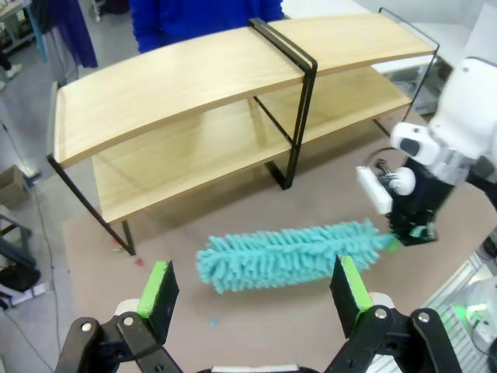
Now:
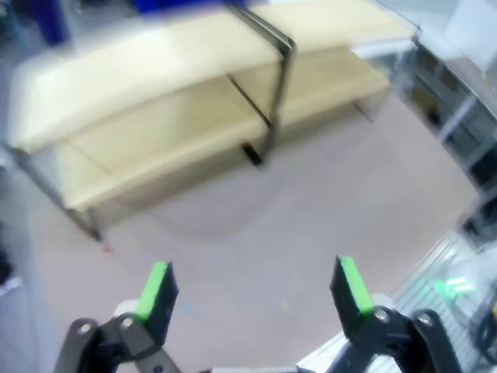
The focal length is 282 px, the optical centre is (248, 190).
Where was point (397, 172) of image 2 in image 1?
hidden
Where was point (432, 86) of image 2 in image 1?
hidden
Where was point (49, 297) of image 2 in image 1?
[77, 302]
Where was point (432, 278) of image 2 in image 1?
[453, 304]
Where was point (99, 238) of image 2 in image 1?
[133, 253]
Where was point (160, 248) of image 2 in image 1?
[189, 263]
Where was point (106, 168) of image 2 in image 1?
[143, 185]
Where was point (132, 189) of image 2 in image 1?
[165, 207]
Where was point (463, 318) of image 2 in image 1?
[482, 345]
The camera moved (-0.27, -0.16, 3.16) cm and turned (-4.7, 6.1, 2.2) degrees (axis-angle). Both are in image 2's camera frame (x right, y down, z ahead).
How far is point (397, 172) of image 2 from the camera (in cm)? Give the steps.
In image 1: hidden, so can't triangulate
Depth ≈ 71.2 cm
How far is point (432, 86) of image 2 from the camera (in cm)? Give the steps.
In image 1: hidden, so can't triangulate
Depth ≈ 233.4 cm
